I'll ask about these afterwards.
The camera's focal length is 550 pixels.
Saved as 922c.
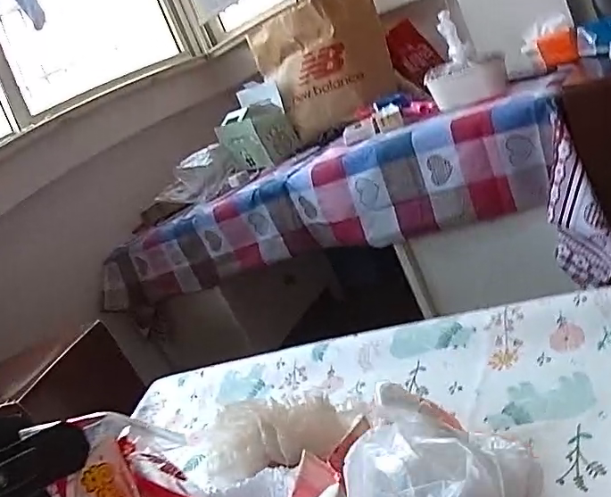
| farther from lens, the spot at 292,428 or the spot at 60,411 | The spot at 60,411. |
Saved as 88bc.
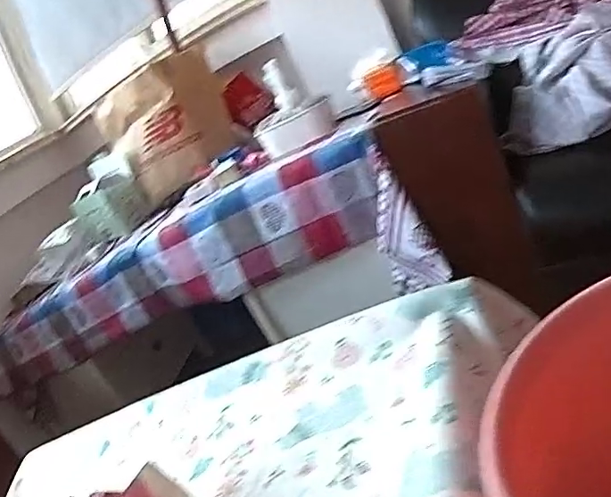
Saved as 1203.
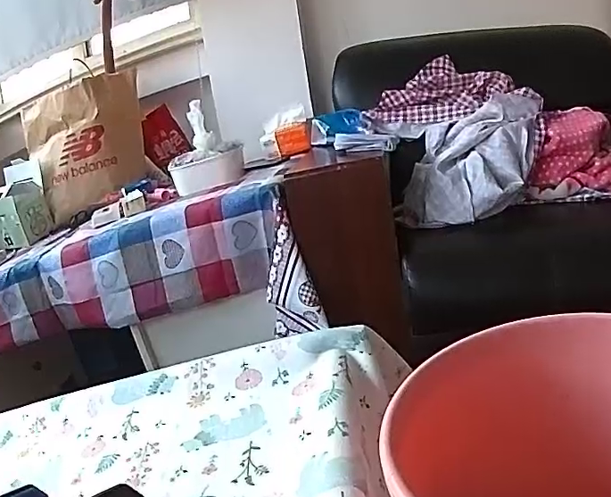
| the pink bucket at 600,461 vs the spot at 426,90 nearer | The pink bucket at 600,461. |
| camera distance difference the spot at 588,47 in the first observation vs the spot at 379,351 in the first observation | 61.4 cm. |
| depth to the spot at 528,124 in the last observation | 105.8 cm. |
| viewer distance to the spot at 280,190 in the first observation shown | 115.0 cm. |
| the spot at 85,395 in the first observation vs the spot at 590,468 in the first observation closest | The spot at 590,468 in the first observation. |
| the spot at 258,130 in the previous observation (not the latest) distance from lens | 120.0 cm. |
